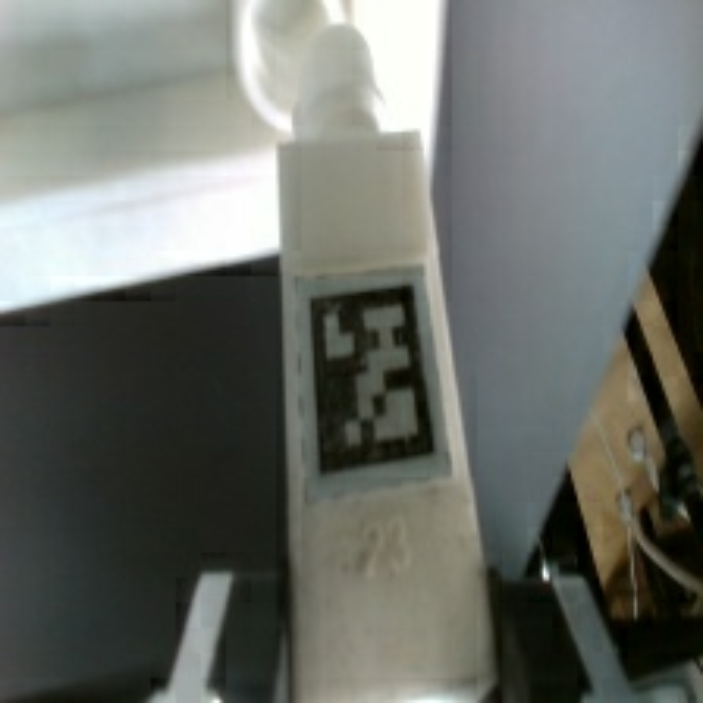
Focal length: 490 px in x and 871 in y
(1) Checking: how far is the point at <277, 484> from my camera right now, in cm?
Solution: 32.3 centimetres.
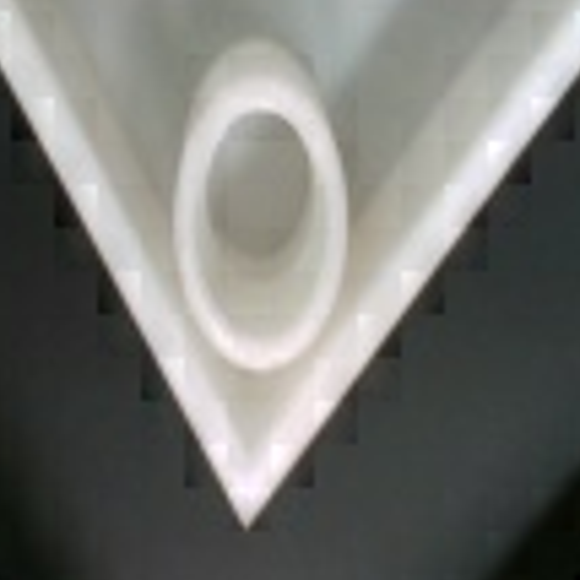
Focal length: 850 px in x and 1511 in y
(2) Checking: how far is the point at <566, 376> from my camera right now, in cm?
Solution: 19.7 centimetres.
